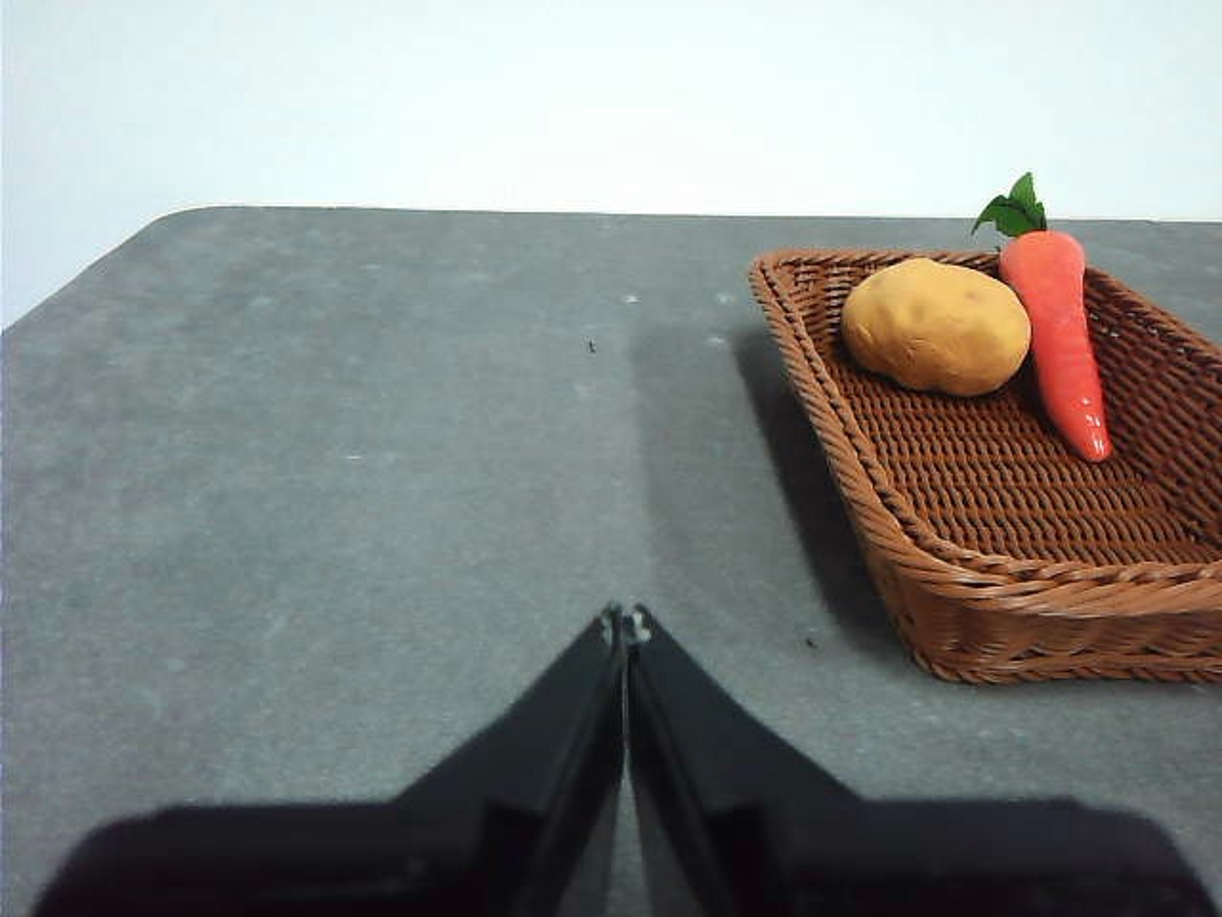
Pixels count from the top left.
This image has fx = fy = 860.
Pushing the carrot to the wicker basket at x=1024, y=562 moves it, in depth from the camera, closer
In this shot, the vertical image direction of the wicker basket at x=1024, y=562 with respect to the carrot is down.
Vertical direction in the photo, the wicker basket at x=1024, y=562 to the potato: up.
